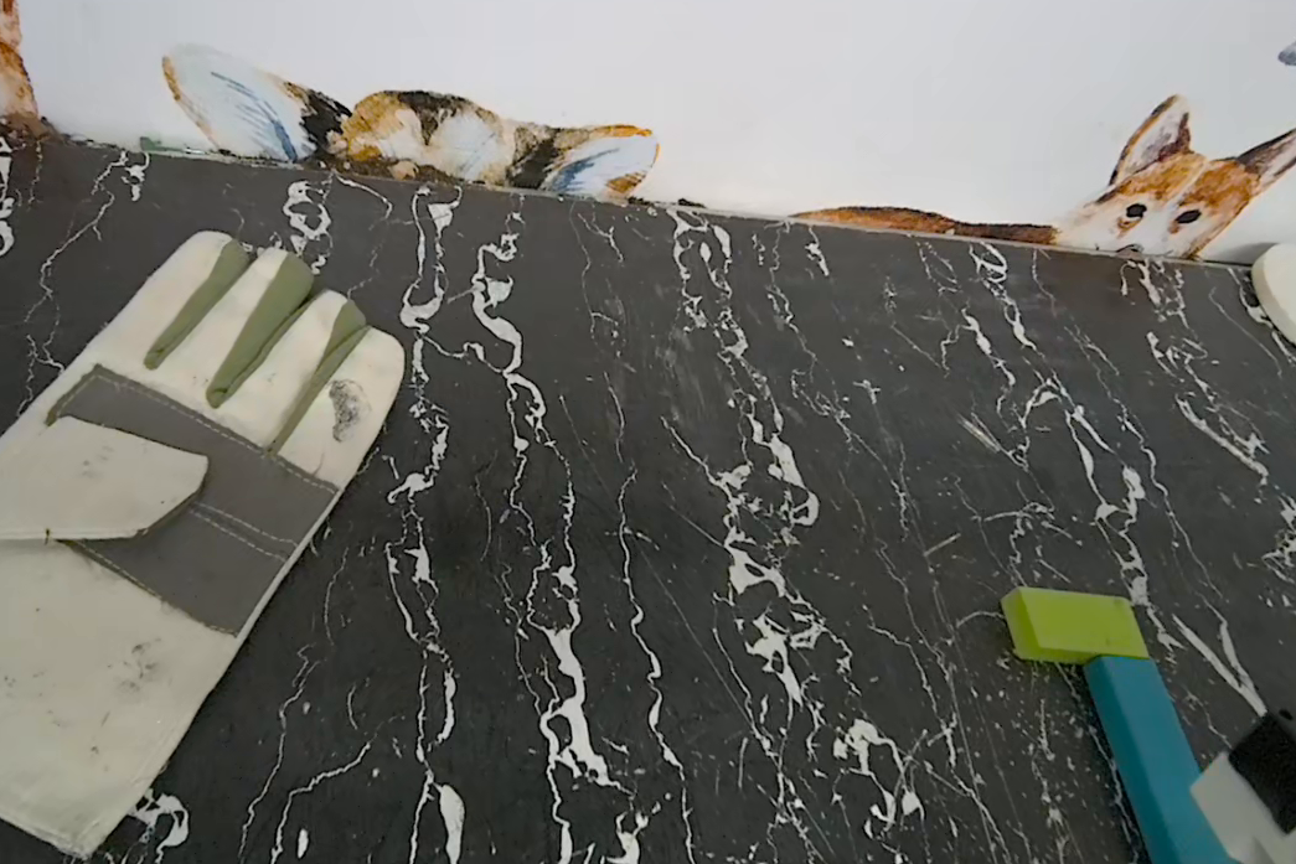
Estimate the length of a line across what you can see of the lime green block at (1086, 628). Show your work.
Physical size ≈ 6.7 cm
Edge pixels: (1008, 621), (1140, 633)
Apparent size = sqrt((1140 - 1008)^2 + (633 - 621)^2) = 133 px
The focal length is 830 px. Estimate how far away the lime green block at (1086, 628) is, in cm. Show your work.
Depth = focal length * physical size / apparent size = 830 * 6.7 / 133 = 41.8 cm
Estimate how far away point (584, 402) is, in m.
0.43
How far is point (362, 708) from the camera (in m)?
0.32
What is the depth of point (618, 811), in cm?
32.3
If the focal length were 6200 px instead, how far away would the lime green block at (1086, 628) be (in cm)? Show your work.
Depth = focal length * physical size / apparent size = 6200 * 6.7 / 133 = 312.3 cm
